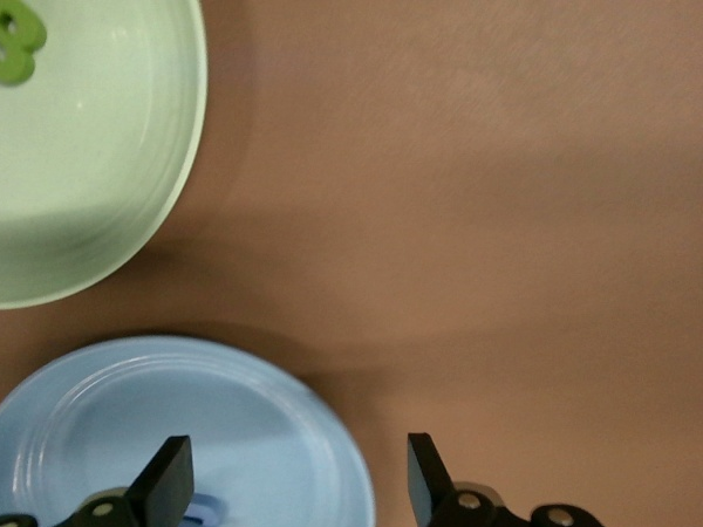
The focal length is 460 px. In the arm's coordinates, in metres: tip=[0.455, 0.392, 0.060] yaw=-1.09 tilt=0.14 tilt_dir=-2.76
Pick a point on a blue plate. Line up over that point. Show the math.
Blue plate: at (79, 428)
Spot straight below the gripper: (309, 370)
Error right in the picture ≈ -0.115 m
Error up in the picture ≈ -0.026 m
Picture right, in the arm's axes = (cos(yaw), sin(yaw)) = (cos(-1.09), sin(-1.09)) = (0.462, -0.887)
Picture up, in the arm's axes = (-sin(yaw), cos(yaw)) = (0.887, 0.462)
Move = error right * picture right + error up * picture up = -0.115 * (0.462, -0.887) + (-0.026) * (0.887, 0.462) = (-0.076, 0.090) m
Goal = tip + move = (0.455, 0.392) + (-0.076, 0.090) = (0.379, 0.482) m
Distance to move = sqrt((-0.076)^2 + 0.090^2) = 0.118 m
Lined up before moving (within 0.02 m)? 0.118 >= 0.02, so no
